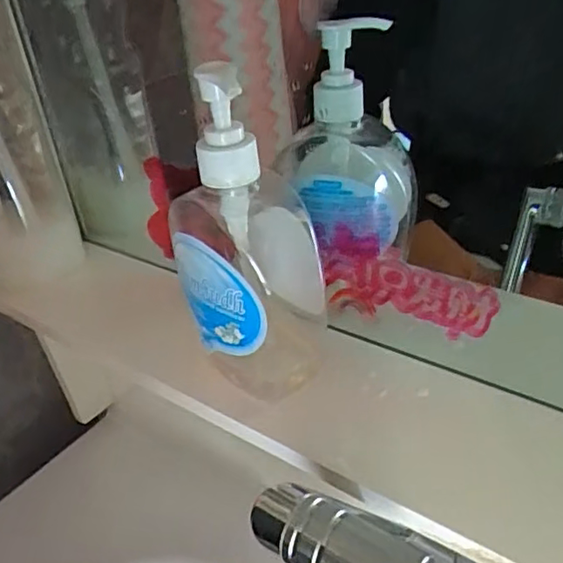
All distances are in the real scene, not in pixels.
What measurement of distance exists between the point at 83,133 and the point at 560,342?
406 millimetres

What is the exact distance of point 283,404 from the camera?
33.9cm

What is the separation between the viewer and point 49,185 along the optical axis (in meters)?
0.493

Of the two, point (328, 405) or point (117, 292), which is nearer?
point (328, 405)

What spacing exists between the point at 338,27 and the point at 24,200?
0.287 metres

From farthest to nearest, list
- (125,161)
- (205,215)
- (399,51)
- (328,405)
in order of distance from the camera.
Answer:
(399,51) > (125,161) > (328,405) > (205,215)

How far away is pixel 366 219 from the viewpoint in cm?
37.3

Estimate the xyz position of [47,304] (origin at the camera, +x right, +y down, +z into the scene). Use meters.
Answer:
(-0.179, 0.018, 0.451)

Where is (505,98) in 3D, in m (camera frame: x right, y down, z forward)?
(0.278, -0.226, 0.730)

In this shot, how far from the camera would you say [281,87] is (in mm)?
556

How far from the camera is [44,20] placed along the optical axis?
46.7 cm

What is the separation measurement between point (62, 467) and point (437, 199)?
498mm

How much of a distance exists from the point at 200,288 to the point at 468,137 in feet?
1.951

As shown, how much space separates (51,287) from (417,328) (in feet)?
0.928

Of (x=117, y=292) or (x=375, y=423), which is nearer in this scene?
(x=375, y=423)

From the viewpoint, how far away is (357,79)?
1.206ft

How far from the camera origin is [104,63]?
49.2cm

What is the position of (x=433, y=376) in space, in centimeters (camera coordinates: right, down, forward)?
(8.8, 5.5, 34.1)

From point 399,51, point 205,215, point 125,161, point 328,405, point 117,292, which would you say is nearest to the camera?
point 205,215

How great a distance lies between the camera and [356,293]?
0.366 m

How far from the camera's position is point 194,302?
13.24 inches

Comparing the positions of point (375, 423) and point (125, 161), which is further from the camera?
point (125, 161)

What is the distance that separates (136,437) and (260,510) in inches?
17.46
